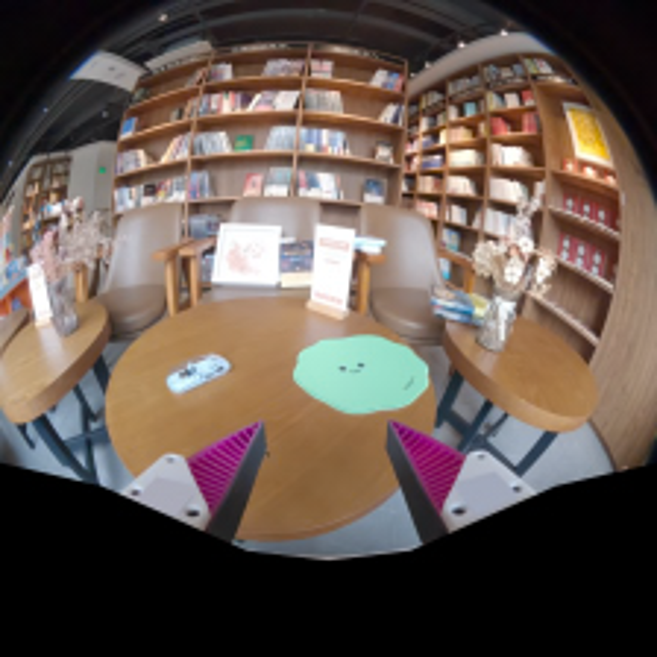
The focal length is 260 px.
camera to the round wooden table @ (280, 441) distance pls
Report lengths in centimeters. 29.7
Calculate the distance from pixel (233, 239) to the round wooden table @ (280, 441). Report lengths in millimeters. 1016
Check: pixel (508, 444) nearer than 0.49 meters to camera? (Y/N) N
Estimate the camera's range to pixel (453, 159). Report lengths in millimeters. 2360
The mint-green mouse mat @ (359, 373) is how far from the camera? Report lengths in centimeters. 43.8
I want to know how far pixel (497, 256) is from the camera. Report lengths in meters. 0.456
